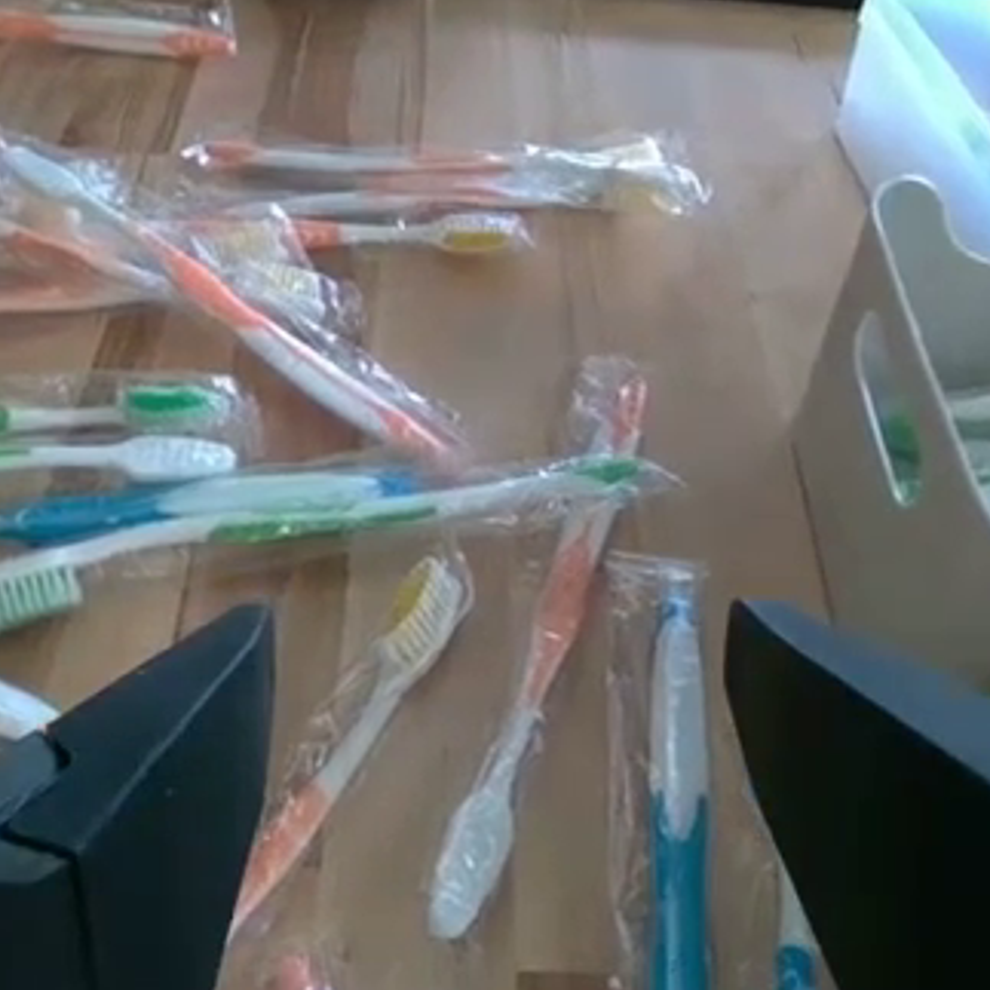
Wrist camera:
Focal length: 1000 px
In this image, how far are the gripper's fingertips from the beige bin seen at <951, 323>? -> 252 mm.
